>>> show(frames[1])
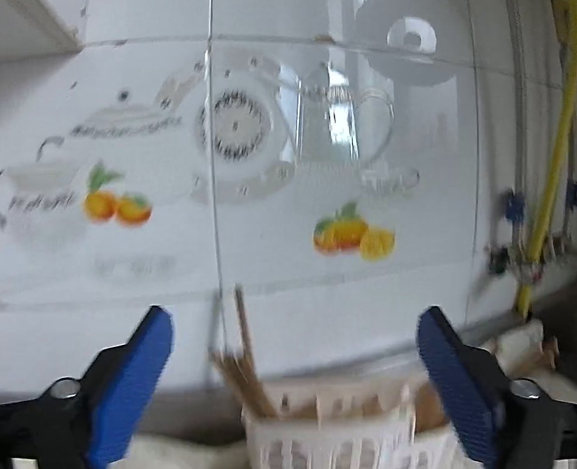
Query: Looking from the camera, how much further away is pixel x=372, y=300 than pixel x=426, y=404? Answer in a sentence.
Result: Pixel x=372, y=300 is 9.0 cm farther back.
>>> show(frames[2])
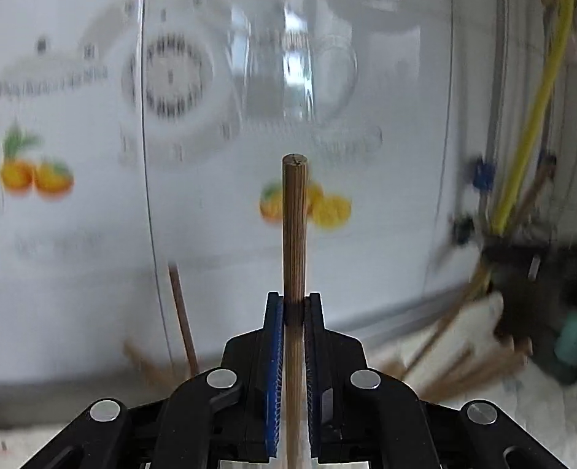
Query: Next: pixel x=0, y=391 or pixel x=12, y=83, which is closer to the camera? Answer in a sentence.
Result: It looks like pixel x=12, y=83 is nearer.
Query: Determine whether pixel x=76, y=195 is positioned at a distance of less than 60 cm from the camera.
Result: yep
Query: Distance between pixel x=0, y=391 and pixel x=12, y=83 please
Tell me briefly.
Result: roughly 29.4 cm
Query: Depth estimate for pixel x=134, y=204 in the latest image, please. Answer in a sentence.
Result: It's 29.2 cm away.
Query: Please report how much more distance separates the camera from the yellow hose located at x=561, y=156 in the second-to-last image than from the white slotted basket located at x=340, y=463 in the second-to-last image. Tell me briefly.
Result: 11.0 cm behind.
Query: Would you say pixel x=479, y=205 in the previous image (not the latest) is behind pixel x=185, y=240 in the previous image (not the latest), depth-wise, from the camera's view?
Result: yep
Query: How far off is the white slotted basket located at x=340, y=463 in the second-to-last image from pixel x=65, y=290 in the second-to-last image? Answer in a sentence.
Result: They're about 30.8 cm apart.
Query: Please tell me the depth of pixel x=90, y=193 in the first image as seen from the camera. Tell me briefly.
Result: Maybe 31.5 cm.
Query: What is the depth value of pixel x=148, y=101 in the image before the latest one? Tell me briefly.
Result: Approximately 31.4 cm.
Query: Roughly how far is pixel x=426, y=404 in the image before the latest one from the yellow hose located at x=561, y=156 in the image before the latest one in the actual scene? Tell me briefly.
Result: Looks like 36.9 cm.
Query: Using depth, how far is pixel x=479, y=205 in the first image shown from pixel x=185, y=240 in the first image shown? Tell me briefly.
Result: 36.7 cm
